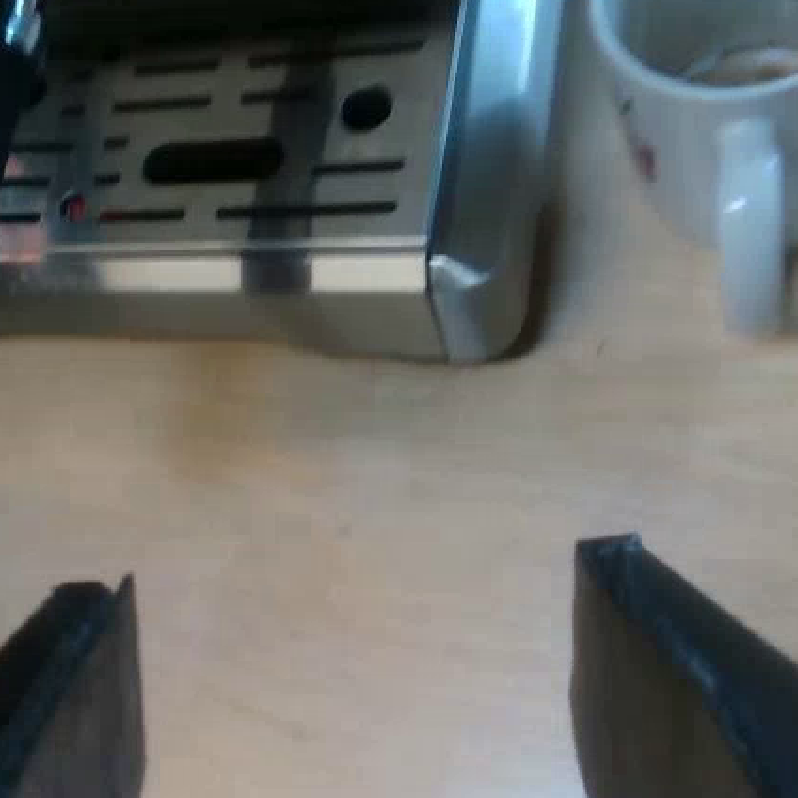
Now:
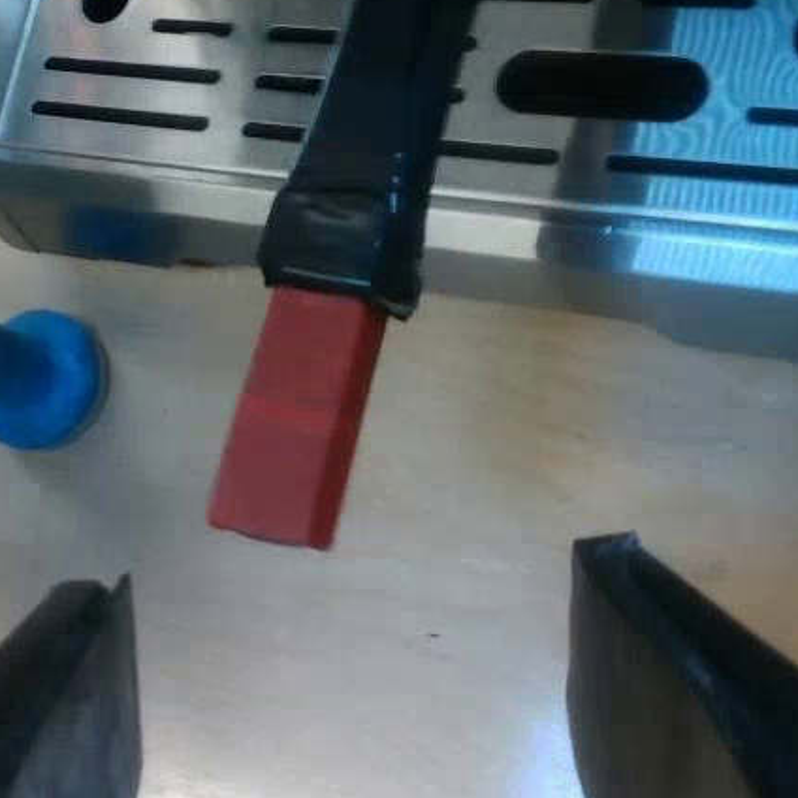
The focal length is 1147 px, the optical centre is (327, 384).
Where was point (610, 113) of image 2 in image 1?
[220, 179]
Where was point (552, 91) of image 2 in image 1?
[185, 169]
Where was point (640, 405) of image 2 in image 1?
[289, 411]
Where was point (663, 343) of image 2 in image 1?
[304, 362]
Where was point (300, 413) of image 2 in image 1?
out of view
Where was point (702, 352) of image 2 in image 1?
[332, 365]
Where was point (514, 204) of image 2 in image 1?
[157, 249]
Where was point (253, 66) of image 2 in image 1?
out of view
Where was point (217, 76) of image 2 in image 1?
out of view
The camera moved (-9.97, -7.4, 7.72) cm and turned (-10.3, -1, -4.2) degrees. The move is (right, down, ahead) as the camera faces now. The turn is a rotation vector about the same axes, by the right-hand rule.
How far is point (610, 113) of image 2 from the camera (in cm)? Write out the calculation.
Same point in image 1: (220, 179)
Lens distortion: small
Without the rotation = (220, 179) rotated by (10.3, 1, 4.2) degrees = (259, -50)
Shift in x = 259 − 610 = -351 px
Pixels from centre = 259 − 327 = -68 px
Depth = (focal length × move right − pixels from centre × move ahead) / shift = (1147 × (-9.97) − (-68) × 7.72) / (-351) = (-11435.59 − (-524.96)) / (-351) = -10910.63 / (-351) = 31.1 cm
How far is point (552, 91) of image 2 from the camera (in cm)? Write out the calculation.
Same point in image 1: (185, 169)
Lens distortion: small
Without the rotation = (185, 169) rotated by (10.3, 1, 4.2) degrees = (223, -63)
Shift in x = 223 − 552 = -329 px
Pixels from centre = 223 − 327 = -104 px
Depth = (focal length × move right − pixels from centre × move ahead) / shift = (1147 × (-9.97) − (-104) × 7.72) / (-329) = (-11435.59 − (-802.88)) / (-329) = -10632.71 / (-329) = 32.3 cm
